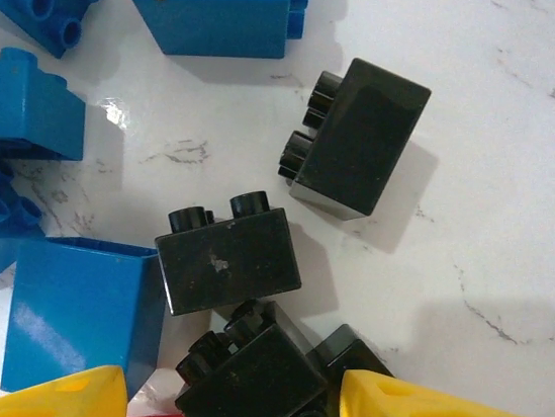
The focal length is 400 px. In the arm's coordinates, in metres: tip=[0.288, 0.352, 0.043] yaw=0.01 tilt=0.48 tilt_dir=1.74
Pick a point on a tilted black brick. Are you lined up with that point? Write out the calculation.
Tilted black brick: pixel (248, 379)
Where the gripper would land: (233, 388)
Gap right in the picture: about 0.004 m
Gap up in the picture: about 0.003 m
Picture right, in the arm's axes = (cos(yaw), sin(yaw)) = (cos(0.01), sin(0.01)) = (1.000, 0.010)
Picture up, in the arm's axes = (-sin(yaw), cos(yaw)) = (-0.010, 1.000)
Move = gap right * picture right + gap up * picture up = 0.004 * (1.000, 0.010) + 0.003 * (-0.010, 1.000) = (0.004, 0.003) m
New position = tip + move = (0.288, 0.352) + (0.004, 0.003) = (0.292, 0.355) m
Length of the move = sqrt(0.004^2 + 0.003^2) = 0.005 m
Lined up (within 0.02 m)? 0.005 < 0.02, so yes
